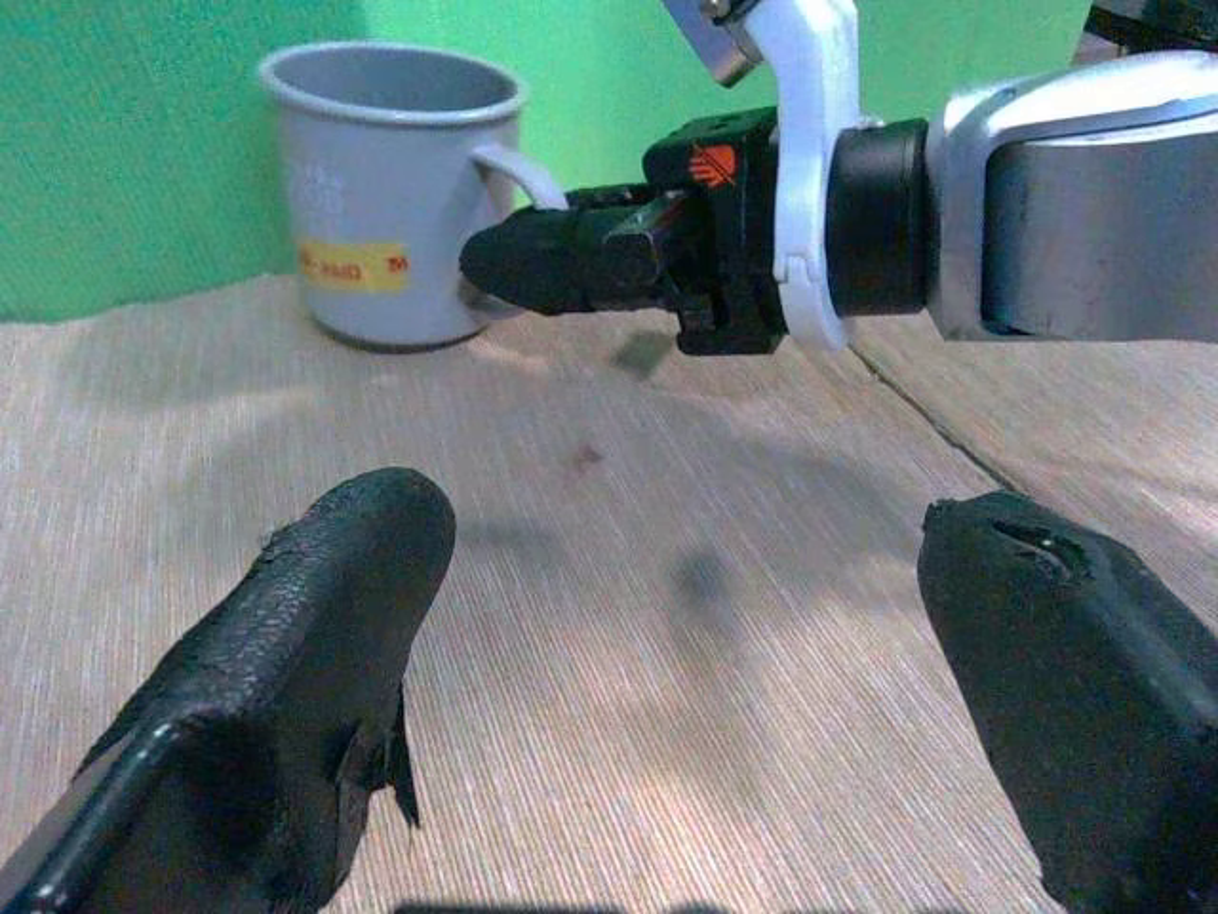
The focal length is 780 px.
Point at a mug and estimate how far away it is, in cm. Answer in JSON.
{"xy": [400, 134], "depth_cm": 23.7}
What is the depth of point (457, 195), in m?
0.252
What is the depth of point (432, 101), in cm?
28.4
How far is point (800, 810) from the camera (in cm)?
17.5
